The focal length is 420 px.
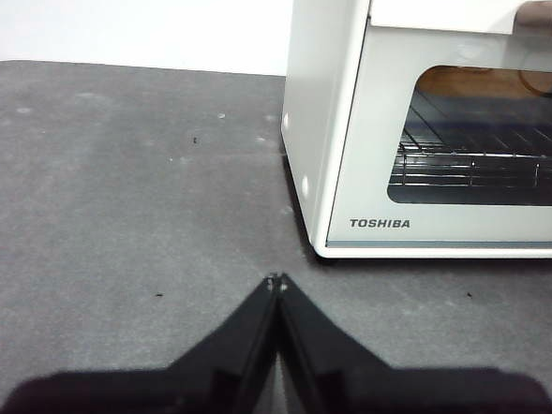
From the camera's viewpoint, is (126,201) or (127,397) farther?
(126,201)

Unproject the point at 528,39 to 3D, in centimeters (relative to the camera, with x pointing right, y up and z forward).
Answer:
(12.9, 8.6, 21.7)

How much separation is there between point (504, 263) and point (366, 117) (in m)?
0.19

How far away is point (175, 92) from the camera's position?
598 mm

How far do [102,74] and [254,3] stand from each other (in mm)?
252

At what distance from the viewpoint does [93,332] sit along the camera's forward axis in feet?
0.81

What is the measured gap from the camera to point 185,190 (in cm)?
38.4

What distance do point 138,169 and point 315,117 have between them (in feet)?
0.67

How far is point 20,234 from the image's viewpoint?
31.3cm

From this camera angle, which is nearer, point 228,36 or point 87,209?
point 87,209

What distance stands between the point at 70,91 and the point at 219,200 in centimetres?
33.1

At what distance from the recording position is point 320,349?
0.09 meters

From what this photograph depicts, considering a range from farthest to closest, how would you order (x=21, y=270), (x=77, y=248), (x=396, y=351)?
(x=77, y=248)
(x=21, y=270)
(x=396, y=351)

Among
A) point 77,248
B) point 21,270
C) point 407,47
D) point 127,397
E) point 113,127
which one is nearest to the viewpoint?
point 127,397

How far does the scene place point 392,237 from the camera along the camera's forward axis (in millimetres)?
286

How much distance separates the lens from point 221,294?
281 millimetres

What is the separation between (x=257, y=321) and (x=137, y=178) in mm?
325

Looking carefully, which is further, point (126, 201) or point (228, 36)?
point (228, 36)

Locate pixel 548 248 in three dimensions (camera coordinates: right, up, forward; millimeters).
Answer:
(194, -30, 305)

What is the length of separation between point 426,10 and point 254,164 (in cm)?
25.8

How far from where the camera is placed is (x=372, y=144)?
9.65 inches

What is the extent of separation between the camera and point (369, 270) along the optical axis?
31.6cm

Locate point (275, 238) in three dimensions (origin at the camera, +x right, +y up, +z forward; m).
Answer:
(-0.001, -0.025, 0.337)
